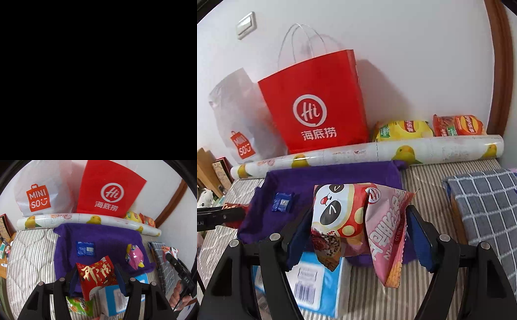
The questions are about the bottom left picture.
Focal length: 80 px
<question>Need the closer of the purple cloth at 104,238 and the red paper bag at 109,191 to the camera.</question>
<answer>The red paper bag.</answer>
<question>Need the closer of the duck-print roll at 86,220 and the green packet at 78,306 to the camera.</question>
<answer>The green packet.</answer>
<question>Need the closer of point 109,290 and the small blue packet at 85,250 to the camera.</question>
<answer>Point 109,290.</answer>
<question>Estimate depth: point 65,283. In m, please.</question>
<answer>Roughly 0.07 m.</answer>
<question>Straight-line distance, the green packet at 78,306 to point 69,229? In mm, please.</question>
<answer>Roughly 231 mm.</answer>
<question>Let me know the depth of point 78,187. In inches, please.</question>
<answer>Roughly 10 in.</answer>
